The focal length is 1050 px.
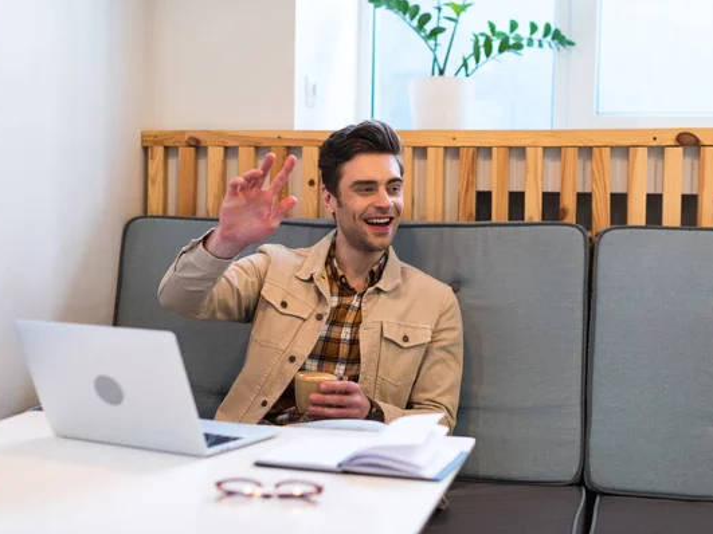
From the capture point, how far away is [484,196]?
2561mm

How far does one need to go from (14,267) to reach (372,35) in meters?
1.40

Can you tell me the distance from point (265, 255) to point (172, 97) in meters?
0.67

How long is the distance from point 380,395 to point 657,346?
0.55 meters

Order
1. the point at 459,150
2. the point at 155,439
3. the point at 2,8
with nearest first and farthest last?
the point at 155,439 → the point at 2,8 → the point at 459,150

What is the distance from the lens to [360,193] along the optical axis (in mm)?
2115

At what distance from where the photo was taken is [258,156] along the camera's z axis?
2.56 m

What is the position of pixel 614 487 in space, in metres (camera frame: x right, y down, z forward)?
(0.50, 0.43, 2.03)

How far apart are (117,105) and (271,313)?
2.35ft

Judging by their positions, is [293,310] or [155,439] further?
[293,310]

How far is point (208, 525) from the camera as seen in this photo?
1.04 metres

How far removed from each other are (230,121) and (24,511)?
1651mm

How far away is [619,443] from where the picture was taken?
2.04 meters

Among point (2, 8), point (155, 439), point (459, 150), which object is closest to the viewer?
point (155, 439)

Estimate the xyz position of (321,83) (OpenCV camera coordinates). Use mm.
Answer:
(-92, -484, 2766)

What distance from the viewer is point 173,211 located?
2.63 m

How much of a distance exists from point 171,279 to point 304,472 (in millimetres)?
819

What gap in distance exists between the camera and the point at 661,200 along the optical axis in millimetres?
2461

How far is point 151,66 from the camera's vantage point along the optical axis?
264 centimetres

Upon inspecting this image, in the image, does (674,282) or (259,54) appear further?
(259,54)

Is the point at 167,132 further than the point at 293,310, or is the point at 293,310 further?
the point at 167,132

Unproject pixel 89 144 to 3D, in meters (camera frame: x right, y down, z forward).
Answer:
(-0.60, -0.27, 2.35)

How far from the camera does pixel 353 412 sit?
167cm
